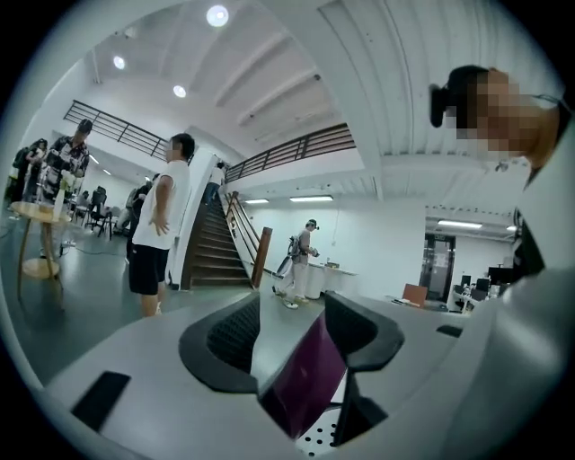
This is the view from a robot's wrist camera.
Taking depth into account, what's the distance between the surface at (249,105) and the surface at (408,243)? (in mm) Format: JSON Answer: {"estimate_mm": 7235}
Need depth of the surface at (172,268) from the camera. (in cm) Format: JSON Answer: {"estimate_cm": 159.4}
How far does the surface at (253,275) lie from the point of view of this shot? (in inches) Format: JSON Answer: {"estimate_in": 104.0}
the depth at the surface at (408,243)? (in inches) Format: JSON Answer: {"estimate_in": 87.0}
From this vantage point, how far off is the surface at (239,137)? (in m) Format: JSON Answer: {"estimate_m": 5.792}
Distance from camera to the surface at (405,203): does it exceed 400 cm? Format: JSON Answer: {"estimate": false}
